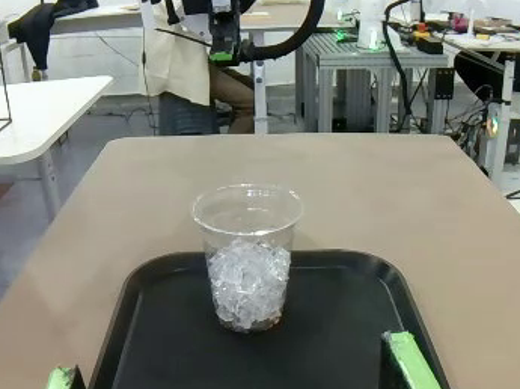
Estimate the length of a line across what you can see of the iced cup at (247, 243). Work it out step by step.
Physical span ≈ 12.5 cm
Edges: (247, 184), (247, 330)
Apparent span = 330 - 184 = 146 px
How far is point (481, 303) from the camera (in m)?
0.47
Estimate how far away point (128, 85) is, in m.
4.03
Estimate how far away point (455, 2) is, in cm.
219.7
